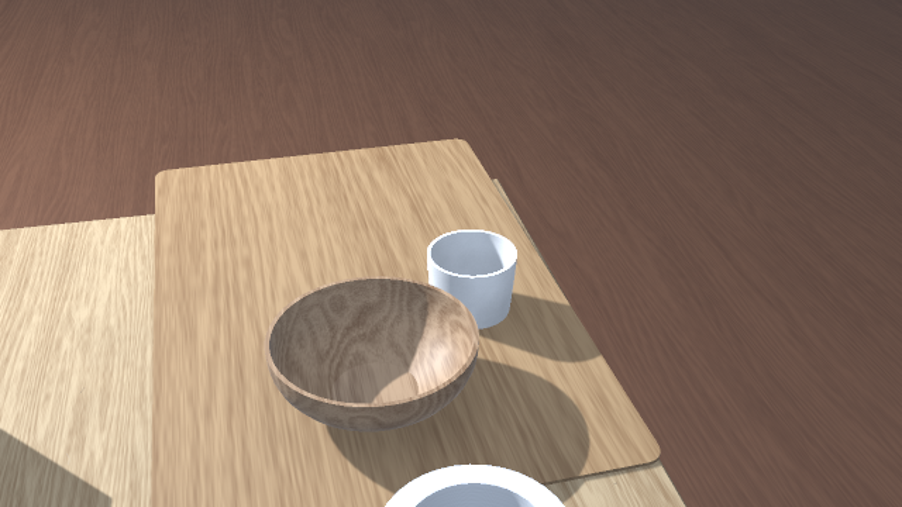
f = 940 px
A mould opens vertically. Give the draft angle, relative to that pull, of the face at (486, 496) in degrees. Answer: Roughly 0°.
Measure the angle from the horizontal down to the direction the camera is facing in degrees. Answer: Roughly 32°.
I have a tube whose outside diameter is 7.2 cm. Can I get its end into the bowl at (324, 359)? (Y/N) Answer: Y.
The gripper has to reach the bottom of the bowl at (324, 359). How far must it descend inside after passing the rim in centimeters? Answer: Roughly 4.7 cm.
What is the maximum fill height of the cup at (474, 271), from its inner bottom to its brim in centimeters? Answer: Roughly 4.6 cm.
